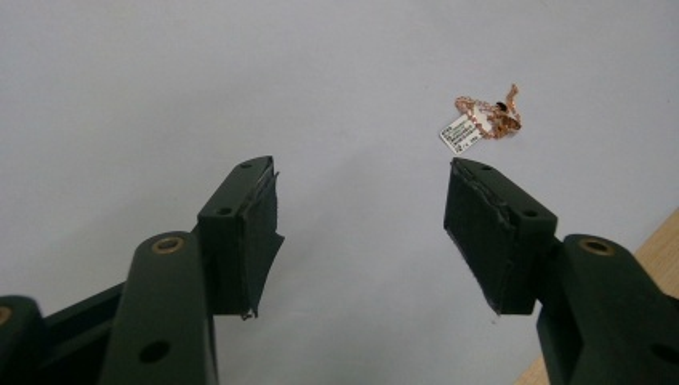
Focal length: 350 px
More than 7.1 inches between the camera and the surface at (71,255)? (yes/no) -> no
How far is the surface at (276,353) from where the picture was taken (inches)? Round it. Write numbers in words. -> five inches
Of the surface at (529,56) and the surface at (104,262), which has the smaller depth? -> the surface at (104,262)
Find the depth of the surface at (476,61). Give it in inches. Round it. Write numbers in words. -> eight inches
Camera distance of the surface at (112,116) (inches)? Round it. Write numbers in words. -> six inches
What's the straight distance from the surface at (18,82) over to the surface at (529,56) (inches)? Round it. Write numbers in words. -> eleven inches
